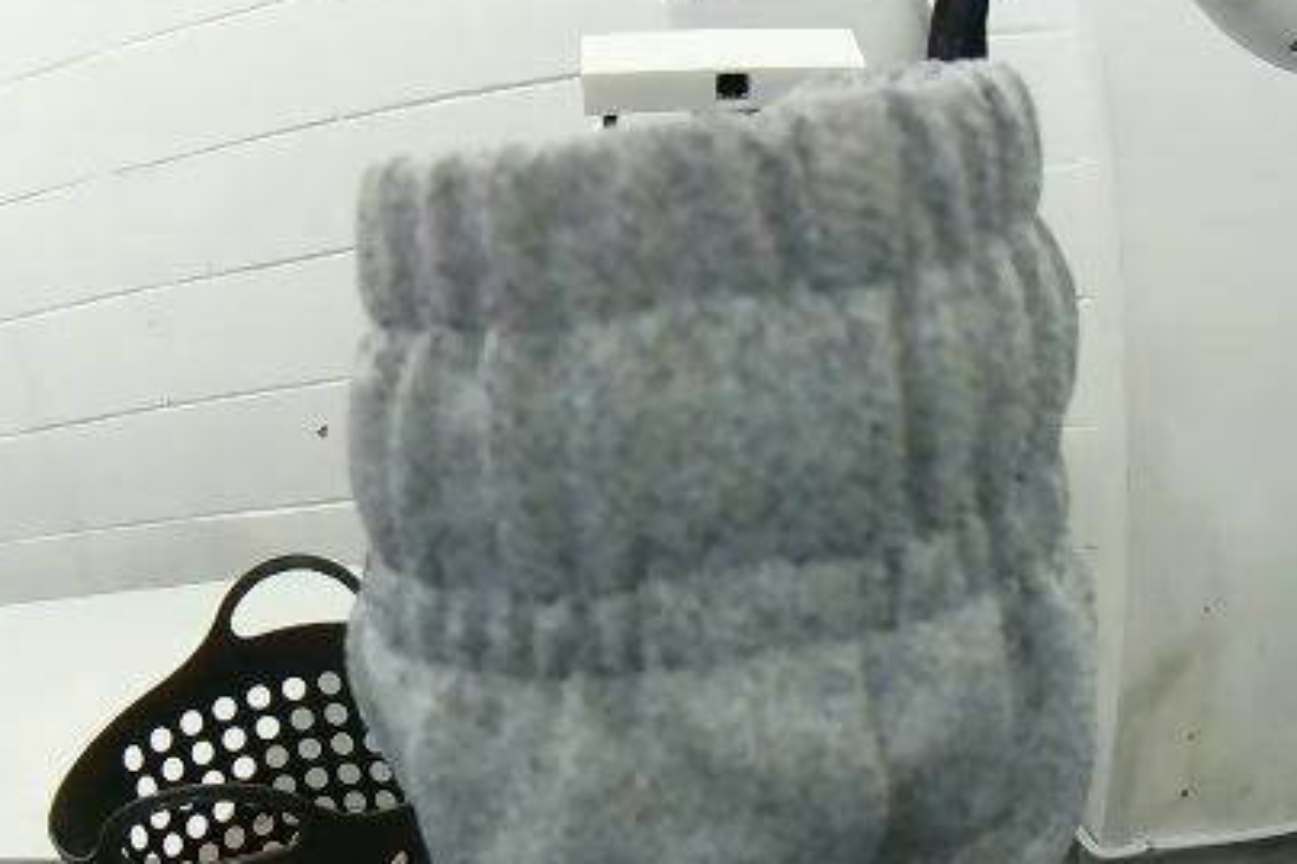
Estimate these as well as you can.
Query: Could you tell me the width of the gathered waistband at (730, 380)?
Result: approx. 3.4 centimeters
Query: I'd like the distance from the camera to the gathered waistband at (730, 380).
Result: approx. 7.0 centimeters
